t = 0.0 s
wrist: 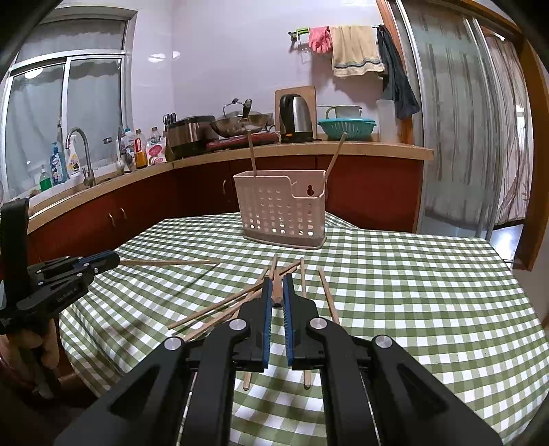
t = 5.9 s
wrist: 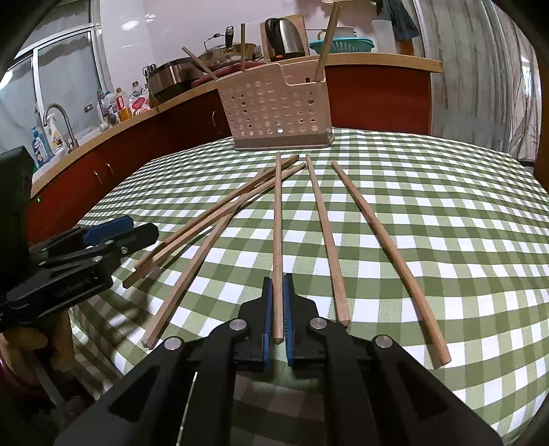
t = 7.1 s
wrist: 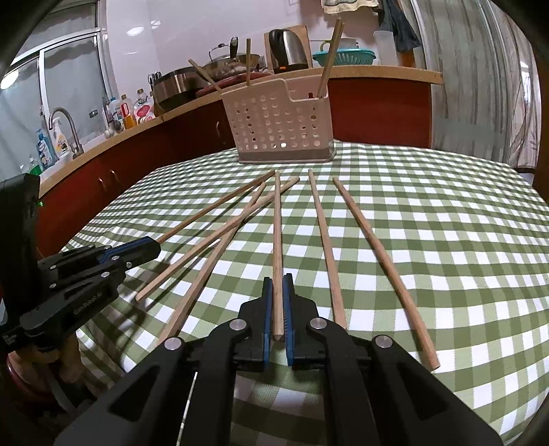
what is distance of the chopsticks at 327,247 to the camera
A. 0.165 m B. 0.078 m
A
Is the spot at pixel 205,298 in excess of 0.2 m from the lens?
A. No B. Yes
A
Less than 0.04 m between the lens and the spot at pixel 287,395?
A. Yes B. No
B
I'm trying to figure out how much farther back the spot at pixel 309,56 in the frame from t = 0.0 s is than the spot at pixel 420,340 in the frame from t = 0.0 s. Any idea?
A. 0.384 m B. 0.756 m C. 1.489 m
B
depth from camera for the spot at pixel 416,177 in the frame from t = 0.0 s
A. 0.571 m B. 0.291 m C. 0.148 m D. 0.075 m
A
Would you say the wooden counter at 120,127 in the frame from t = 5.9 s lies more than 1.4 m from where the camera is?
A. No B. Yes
A
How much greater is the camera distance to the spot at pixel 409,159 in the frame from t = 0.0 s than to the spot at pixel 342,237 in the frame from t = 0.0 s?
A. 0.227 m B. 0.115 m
B
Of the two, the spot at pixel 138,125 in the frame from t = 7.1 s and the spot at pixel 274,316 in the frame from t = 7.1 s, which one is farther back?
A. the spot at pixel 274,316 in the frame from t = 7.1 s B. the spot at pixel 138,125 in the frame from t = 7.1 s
B
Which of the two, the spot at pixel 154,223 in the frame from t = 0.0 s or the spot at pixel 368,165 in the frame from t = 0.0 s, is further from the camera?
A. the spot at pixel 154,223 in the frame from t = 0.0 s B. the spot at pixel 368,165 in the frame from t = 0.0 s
A
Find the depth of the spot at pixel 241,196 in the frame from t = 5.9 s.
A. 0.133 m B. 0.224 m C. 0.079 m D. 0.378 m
B
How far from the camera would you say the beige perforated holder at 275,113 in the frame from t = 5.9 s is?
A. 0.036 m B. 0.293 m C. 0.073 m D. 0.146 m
B
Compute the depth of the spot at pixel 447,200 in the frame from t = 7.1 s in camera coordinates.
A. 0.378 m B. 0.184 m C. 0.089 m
B
